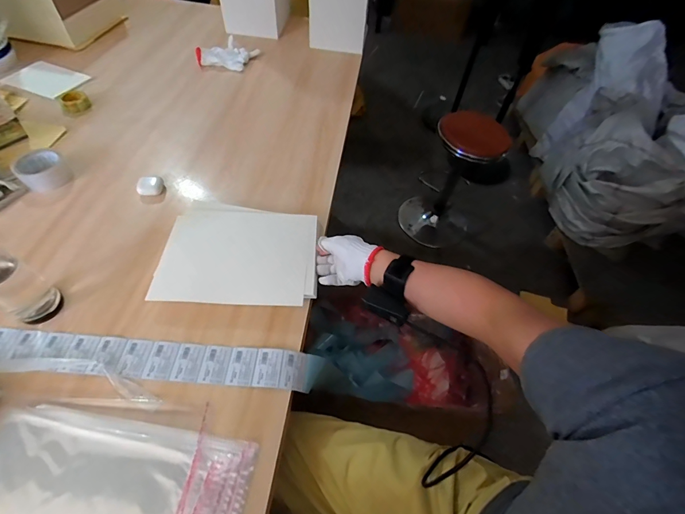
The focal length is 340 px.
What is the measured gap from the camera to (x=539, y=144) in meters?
2.048

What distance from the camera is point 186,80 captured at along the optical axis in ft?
3.306

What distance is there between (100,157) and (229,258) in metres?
0.463

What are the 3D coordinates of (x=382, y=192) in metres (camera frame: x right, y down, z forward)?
(0.228, -0.369, 1.932)

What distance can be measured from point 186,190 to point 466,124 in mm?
1167

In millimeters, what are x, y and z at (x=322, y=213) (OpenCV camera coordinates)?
(-42, -94, 723)

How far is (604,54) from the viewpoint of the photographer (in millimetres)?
1939

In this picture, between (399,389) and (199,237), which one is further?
(399,389)

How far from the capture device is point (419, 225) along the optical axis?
173.8 cm

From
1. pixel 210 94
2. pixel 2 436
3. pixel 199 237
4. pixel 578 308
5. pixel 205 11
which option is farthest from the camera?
pixel 578 308

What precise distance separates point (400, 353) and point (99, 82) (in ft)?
4.013

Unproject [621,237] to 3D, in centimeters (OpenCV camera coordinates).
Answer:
(134.5, -9.6, 163.1)

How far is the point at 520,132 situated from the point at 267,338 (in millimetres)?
2481

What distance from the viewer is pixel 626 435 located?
0.206 meters

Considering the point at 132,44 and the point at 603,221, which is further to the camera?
the point at 603,221

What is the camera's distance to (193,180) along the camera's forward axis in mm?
765

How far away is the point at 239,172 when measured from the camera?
31.08 inches

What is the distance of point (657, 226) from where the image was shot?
160.4 centimetres

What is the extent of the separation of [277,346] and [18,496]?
0.356 metres

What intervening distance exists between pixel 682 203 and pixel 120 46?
2.356 m

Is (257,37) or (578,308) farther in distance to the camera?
(578,308)

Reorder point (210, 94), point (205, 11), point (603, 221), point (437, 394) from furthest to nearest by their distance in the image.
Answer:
point (603, 221), point (205, 11), point (437, 394), point (210, 94)

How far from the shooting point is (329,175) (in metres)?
0.796
